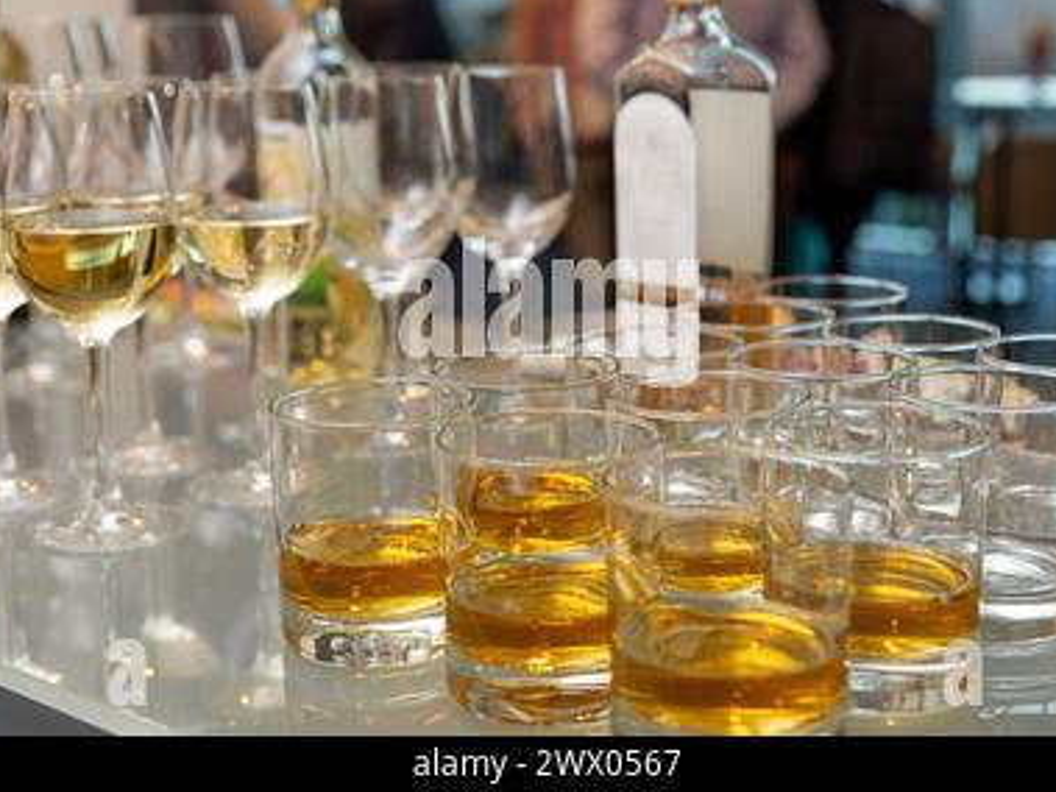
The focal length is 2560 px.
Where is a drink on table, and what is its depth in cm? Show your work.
Location: (360, 520)
Edge pixels: (360, 665), (363, 386)
Apparent size = sqrt((363 - 360)**2 + (665 - 386)**2) = 279 px
True size ~ 10.8 cm
Distance = focal length * true size / apparent size = 2560 * 10.8 / 279 = 99.1 cm
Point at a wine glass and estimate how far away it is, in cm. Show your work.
Location: (93, 263)
Edge pixels: (82, 85), (110, 553)
Apparent size = sqrt((110 - 82)**2 + (553 - 85)**2) = 469 px
True size ~ 20.8 cm
Distance = focal length * true size / apparent size = 2560 * 20.8 / 469 = 113.5 cm
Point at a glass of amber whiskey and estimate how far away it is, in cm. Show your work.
Location: (536, 559)
Edge pixels: (519, 723), (550, 411)
Apparent size = sqrt((550 - 519)**2 + (723 - 411)**2) = 314 px
True size ~ 11.5 cm
Distance = focal length * true size / apparent size = 2560 * 11.5 / 314 = 93.8 cm
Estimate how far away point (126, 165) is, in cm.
116.6
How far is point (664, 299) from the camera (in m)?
1.156
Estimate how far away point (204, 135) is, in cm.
123.5
